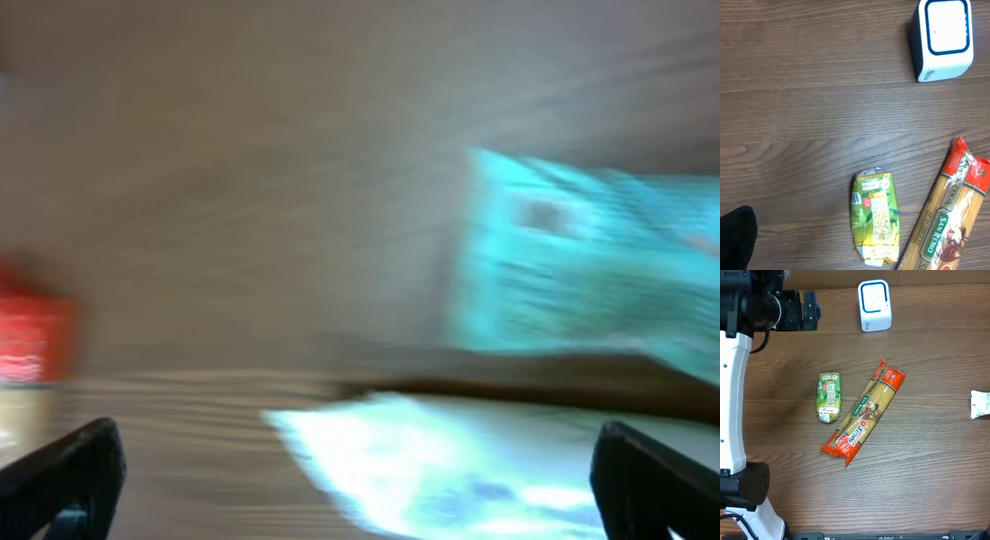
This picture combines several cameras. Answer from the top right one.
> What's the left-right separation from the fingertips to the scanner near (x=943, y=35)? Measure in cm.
right: 9.3cm
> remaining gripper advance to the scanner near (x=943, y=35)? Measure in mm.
approx. 346mm
